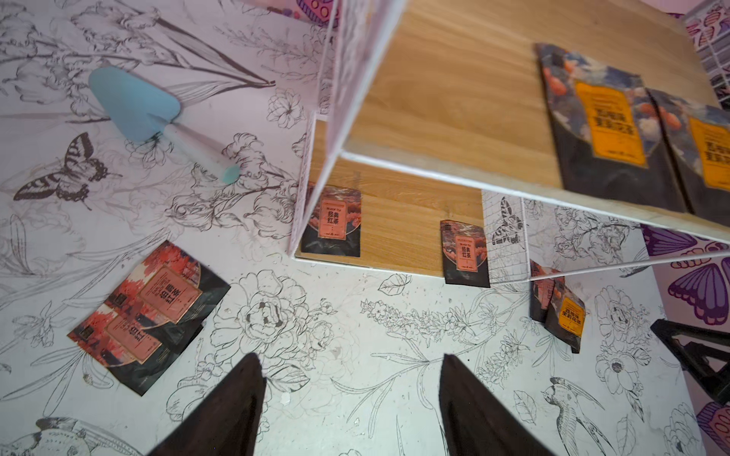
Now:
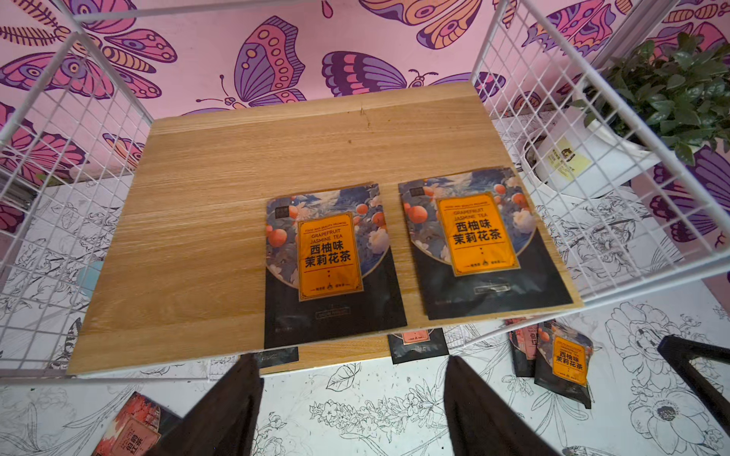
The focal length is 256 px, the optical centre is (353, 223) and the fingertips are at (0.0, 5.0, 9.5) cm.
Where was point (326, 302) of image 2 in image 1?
[617, 167]
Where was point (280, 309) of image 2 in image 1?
[571, 158]
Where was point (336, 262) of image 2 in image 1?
[623, 132]
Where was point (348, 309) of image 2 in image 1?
[636, 181]
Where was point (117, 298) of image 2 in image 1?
[390, 74]
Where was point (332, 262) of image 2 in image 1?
[619, 131]
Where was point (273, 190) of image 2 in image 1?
[533, 34]
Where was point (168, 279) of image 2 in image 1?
[448, 79]
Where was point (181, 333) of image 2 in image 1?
[477, 144]
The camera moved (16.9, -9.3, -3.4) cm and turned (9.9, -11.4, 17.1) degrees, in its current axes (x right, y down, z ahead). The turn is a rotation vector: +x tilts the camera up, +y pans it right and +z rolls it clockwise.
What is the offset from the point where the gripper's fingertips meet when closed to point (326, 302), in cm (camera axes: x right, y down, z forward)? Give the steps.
Match in image 1: (617, 167)
Lens distortion: small
Without the rotation = (617, 167) rotated by (-9.9, 11.4, -17.1) degrees = (698, 105)
Parallax in x = 698 - 326 = 372 px
Pixels from centre = 698 - 353 = 345 px
Depth = (focal length * move right - pixels from centre * move ahead) / parallax = (256 * 16.9 - 345 * (-3.4)) / 372 = (4326.4 - (-1173)) / 372 = 5499.4 / 372 = 14.8 cm
Right of the camera: about -1.5 cm
Down from the camera: about 4.3 cm
From the fingertips = (right, down, depth) - fingertips = (-1.5, 4.3, 14.8) - (0.0, 5.0, 9.5) = (-1.5, -0.7, 5.3) cm
Between the fingers? no
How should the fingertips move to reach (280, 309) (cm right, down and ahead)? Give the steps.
Match in image 1: (571, 158)
Lens distortion: small
Without the rotation = (571, 158) rotated by (-9.9, 11.4, -17.1) degrees = (631, 117)
Parallax in x = 631 - 280 = 351 px
Pixels from centre = 631 - 353 = 278 px
Depth = (focal length * move right - pixels from centre * move ahead) / parallax = (256 * 16.9 - 278 * (-3.4)) / 351 = (4326.4 - (-945.2)) / 351 = 5271.6 / 351 = 15.0 cm
Right of the camera: about -4.3 cm
Down from the camera: about 4.7 cm
From the fingertips = (right, down, depth) - fingertips = (-4.3, 4.7, 15.0) - (0.0, 5.0, 9.5) = (-4.3, -0.3, 5.5) cm
Between the fingers? no
